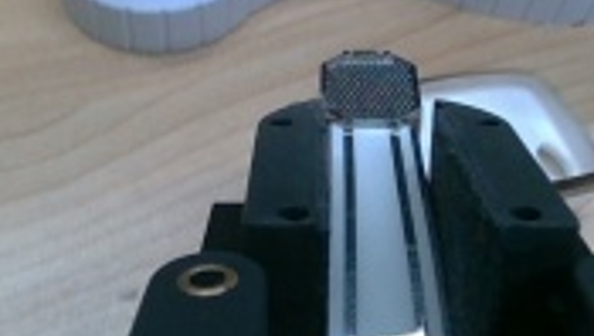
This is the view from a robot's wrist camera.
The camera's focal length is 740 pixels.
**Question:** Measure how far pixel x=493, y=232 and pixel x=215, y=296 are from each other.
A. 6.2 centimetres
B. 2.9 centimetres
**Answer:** B

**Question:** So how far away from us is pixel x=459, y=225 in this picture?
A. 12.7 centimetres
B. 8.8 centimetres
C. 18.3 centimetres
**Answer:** B

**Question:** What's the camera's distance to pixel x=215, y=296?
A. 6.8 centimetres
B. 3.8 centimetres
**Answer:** A

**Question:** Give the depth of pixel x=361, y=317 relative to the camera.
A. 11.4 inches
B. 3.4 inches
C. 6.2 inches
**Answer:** B

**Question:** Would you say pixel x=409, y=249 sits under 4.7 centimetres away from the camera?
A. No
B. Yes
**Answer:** A

